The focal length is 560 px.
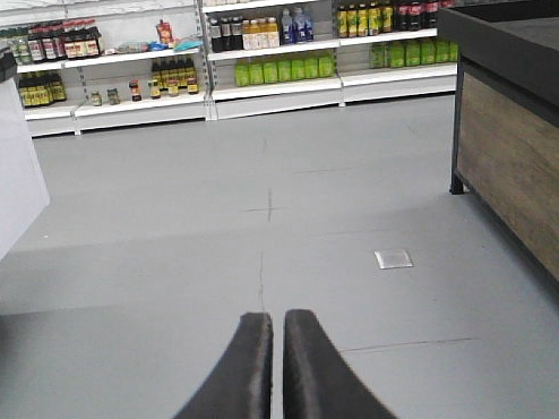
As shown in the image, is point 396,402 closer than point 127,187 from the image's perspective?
Yes

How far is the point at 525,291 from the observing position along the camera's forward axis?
1.739 meters

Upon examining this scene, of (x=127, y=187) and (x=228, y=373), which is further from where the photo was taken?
(x=127, y=187)

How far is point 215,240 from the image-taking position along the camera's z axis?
2258 millimetres

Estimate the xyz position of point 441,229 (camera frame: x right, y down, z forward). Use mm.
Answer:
(620, 76, 2159)

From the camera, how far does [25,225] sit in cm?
171.3

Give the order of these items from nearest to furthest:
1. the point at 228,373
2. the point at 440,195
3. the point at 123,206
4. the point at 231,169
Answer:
the point at 228,373 → the point at 440,195 → the point at 123,206 → the point at 231,169

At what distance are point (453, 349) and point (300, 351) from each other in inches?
60.99

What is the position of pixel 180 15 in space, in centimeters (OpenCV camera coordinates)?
(-70.7, -138.4, 400.6)

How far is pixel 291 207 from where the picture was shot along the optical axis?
2479mm

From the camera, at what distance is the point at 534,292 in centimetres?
172.8

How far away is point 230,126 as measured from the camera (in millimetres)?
3738

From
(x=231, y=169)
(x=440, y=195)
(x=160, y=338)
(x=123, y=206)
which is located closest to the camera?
(x=160, y=338)

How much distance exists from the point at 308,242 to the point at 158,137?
6.067 ft

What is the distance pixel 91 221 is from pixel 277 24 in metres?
2.092

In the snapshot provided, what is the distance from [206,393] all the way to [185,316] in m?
1.764

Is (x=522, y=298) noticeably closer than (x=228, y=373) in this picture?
No

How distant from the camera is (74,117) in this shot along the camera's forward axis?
12.652ft

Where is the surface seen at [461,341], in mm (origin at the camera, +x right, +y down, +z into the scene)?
(500, 364, 1558)

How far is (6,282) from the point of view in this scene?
6.920 ft

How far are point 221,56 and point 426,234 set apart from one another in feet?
7.471

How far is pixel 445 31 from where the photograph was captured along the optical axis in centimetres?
210.8

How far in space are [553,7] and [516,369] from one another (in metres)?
1.419
